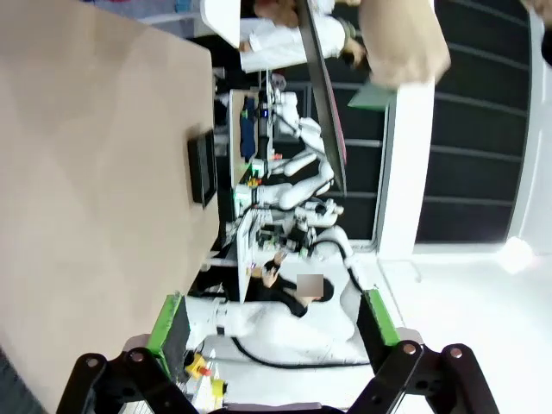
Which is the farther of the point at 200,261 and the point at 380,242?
the point at 380,242

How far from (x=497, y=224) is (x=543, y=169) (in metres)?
1.524

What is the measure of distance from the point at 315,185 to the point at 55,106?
1.870 metres

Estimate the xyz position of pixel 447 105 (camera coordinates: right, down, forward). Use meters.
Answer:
(2.804, -1.733, 4.364)

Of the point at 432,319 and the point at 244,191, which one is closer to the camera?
the point at 244,191

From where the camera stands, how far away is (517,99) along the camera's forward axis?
162.88 inches

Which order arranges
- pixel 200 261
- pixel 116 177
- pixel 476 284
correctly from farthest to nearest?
pixel 476 284 > pixel 200 261 > pixel 116 177

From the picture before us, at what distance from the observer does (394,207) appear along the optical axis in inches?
188.54

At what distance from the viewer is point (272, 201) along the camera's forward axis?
205.0 cm

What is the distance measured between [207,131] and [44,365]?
2.186 feet

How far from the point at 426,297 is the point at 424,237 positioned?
1451 millimetres

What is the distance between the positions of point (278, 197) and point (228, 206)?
0.332 metres

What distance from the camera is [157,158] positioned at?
1.779ft

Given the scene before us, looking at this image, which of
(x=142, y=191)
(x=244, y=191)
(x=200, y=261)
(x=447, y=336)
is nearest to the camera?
(x=142, y=191)

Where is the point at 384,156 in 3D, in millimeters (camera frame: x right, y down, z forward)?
(1736, -882, 4728)

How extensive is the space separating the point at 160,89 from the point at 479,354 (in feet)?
13.763

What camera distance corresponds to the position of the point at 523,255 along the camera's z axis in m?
2.371

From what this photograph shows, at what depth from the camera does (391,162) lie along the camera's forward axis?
4499mm

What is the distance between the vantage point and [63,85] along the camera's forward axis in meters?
0.267

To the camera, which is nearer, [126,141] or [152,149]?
[126,141]

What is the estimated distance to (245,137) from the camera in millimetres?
2062

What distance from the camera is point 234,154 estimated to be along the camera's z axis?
5.977 ft

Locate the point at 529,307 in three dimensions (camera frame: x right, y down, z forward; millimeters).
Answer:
(3937, 1483, 3523)
